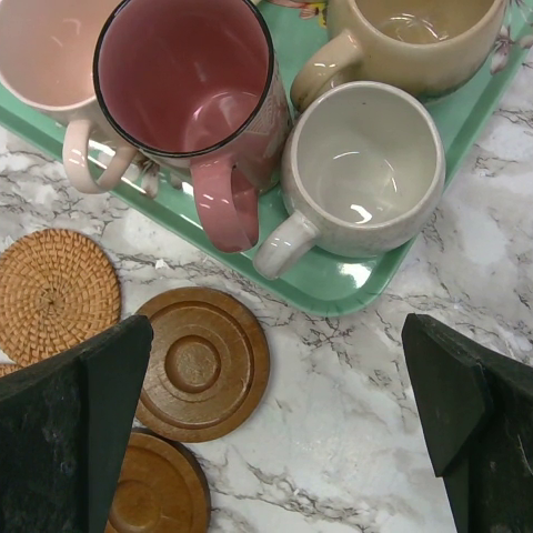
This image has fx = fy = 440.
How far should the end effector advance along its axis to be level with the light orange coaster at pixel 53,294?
11.3 centimeters
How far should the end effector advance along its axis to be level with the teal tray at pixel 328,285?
10.6 centimeters
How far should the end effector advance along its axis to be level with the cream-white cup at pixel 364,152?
16.9 centimeters
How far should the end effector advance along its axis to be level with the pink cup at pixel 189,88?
18.6 centimeters
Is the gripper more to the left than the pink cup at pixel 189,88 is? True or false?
false
